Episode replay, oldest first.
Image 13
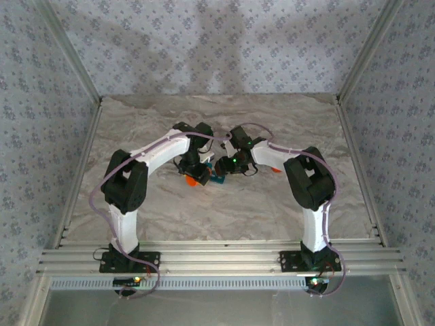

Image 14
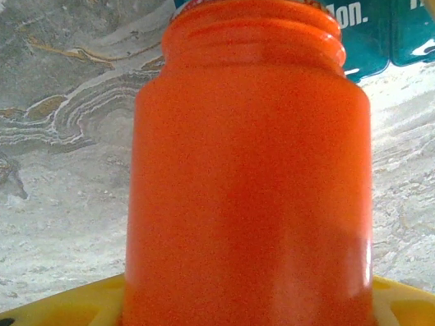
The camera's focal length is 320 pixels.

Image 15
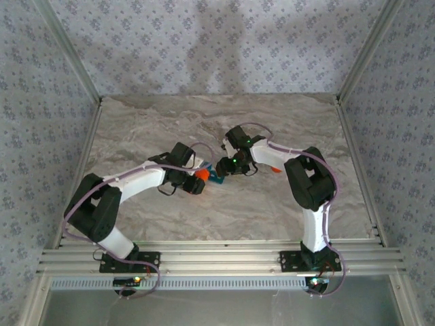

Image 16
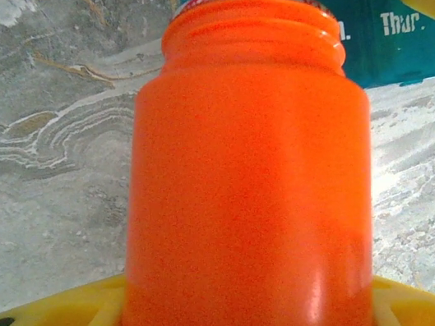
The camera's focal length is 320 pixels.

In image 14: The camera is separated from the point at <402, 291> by 7 cm.
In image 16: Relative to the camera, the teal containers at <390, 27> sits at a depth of 10 cm.
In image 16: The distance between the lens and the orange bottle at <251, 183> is 6 cm.
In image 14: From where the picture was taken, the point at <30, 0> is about 10 cm away.
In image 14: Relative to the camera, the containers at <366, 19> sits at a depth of 9 cm.
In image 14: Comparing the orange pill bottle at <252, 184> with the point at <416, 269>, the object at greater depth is the point at <416, 269>.
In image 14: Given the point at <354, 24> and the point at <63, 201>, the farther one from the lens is the point at <63, 201>.
